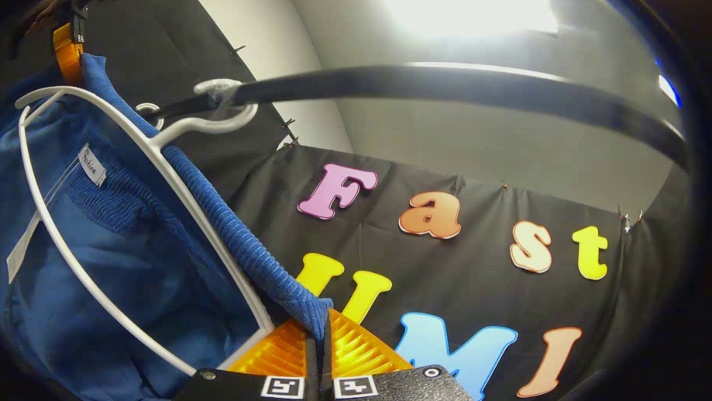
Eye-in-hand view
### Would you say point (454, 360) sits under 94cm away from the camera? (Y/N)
Y

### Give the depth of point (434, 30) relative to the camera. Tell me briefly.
Along the camera's viewing axis, point (434, 30) is 140cm out.

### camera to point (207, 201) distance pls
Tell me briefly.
The depth at point (207, 201) is 12cm.

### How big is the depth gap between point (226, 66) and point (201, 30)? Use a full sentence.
The camera's distance to point (226, 66) is greater than its distance to point (201, 30) by 31cm.

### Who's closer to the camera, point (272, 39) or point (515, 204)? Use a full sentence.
The nearer to the camera, of point (272, 39) and point (515, 204), is point (515, 204).

